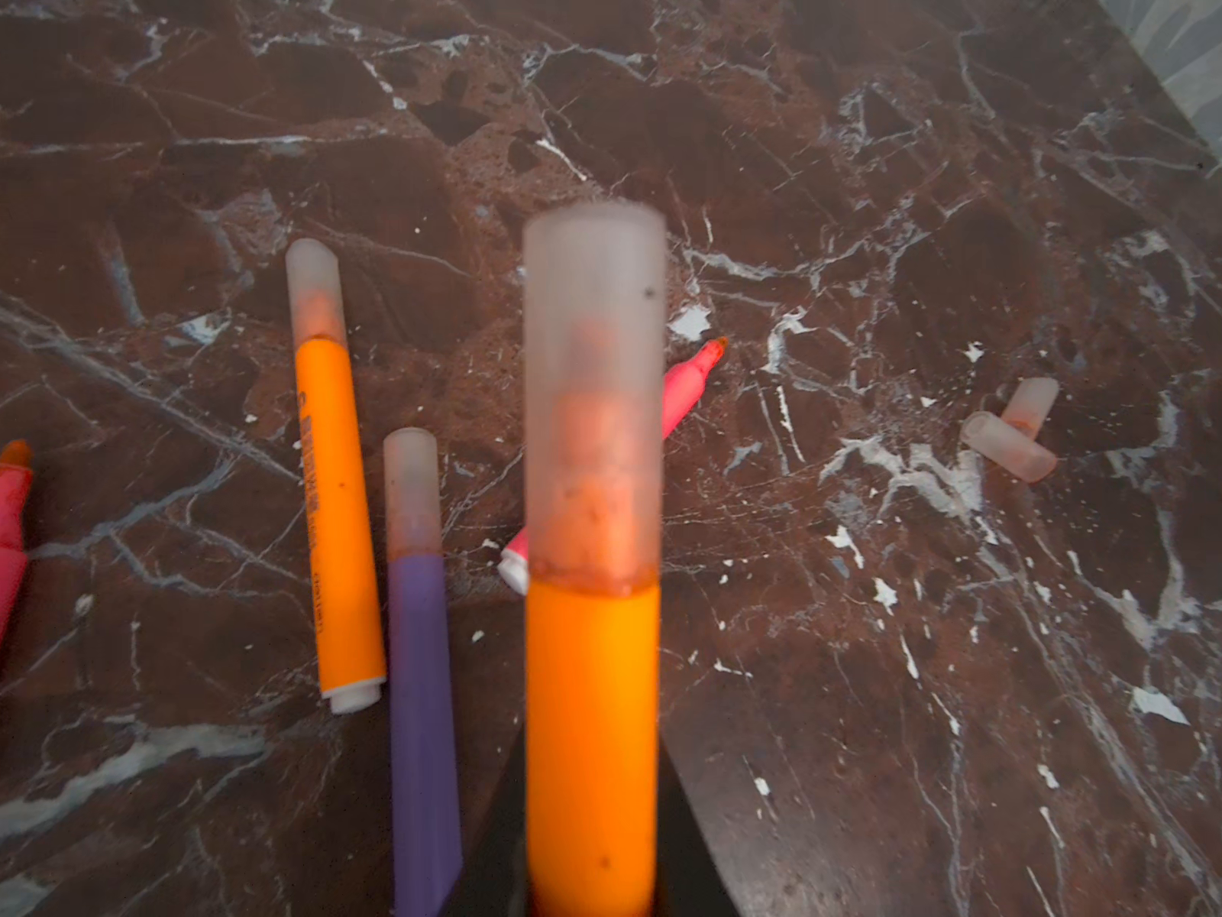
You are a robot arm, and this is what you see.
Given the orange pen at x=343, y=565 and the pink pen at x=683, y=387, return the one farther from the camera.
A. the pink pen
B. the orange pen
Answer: A
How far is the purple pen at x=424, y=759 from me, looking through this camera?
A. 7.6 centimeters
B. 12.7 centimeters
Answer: B
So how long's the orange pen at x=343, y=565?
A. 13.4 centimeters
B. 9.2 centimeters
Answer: A
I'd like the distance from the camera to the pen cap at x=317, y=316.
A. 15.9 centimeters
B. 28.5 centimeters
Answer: A
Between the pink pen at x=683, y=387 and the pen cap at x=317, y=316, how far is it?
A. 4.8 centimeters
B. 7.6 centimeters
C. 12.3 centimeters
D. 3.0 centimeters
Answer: C
